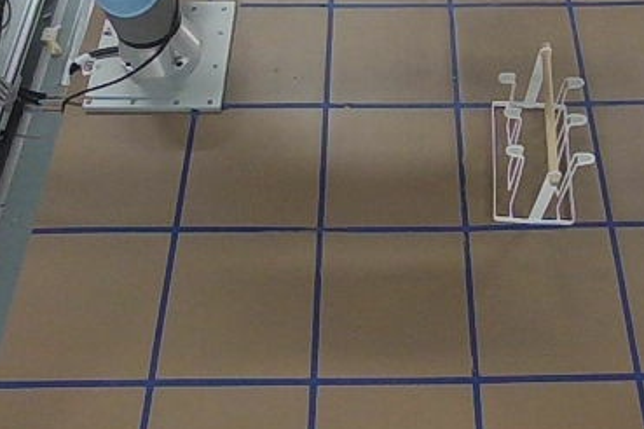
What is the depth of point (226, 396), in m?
0.935
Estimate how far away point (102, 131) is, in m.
1.154
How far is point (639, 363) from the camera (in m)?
0.953
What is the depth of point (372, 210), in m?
1.078
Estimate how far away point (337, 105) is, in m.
1.182
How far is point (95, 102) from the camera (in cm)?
117.9
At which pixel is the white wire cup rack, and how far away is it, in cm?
(534, 164), 110.9 cm
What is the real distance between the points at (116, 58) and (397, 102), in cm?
53.3
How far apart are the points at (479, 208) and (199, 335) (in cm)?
48.5
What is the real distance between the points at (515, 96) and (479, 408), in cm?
53.9
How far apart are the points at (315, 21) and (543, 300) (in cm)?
67.6
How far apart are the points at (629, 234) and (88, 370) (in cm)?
86.4
